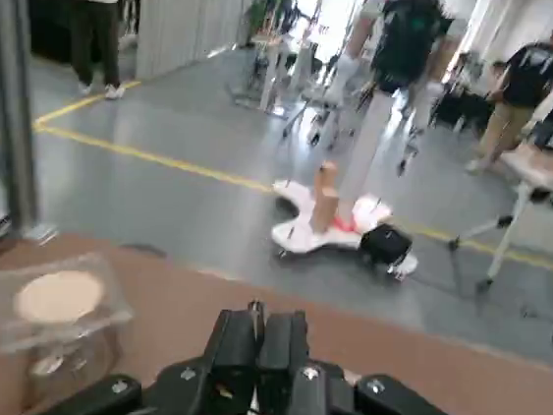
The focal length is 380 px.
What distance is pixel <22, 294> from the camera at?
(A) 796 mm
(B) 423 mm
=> (B)
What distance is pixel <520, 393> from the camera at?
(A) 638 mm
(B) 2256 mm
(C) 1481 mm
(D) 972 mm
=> (A)
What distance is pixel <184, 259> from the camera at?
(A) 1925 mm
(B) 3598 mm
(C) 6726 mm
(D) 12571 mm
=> (A)
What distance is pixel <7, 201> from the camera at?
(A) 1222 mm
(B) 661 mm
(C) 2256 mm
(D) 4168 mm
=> (B)
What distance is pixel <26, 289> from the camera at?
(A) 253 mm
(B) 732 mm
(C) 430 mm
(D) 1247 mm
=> (C)
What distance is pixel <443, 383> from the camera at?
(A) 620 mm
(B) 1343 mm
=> (A)
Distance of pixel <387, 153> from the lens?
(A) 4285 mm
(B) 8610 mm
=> (A)
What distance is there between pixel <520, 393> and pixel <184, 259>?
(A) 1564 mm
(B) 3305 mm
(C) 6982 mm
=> (A)
